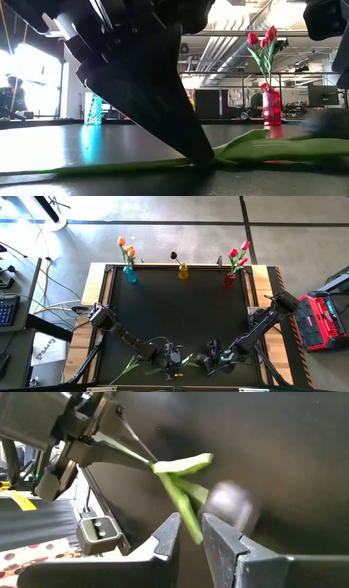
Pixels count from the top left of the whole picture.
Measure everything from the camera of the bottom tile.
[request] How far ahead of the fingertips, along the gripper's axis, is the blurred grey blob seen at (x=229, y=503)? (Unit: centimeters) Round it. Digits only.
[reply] 3
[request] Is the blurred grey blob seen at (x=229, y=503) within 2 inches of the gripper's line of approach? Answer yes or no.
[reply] yes
